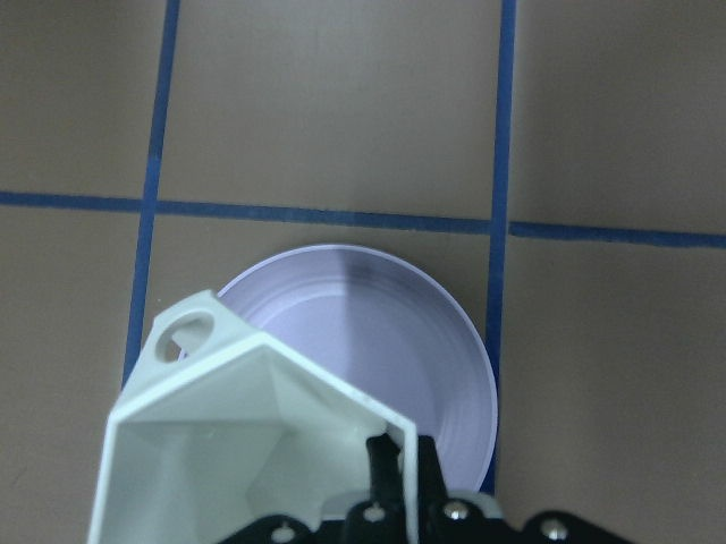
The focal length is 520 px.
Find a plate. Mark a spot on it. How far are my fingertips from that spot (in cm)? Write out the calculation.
Where the fingertips would meet: pixel (406, 462), depth ≈ 16.0 cm
Plate: pixel (420, 329), depth ≈ 33.3 cm
Ahead = object depth - fingertip depth = 33.3 - 16.0 = 17.3 cm
Right of the fingertips ≈ 2.1 cm
Down from the fingertips ≈ -2.2 cm
Total distance = √(ahead² + right² + down²) = √(17.3² + 2.1² + (-2.2)²) = 17.6 cm
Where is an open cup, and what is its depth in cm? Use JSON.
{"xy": [228, 455], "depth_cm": 18.5}
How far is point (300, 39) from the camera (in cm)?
36.4
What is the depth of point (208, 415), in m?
0.181
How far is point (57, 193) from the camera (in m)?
0.364
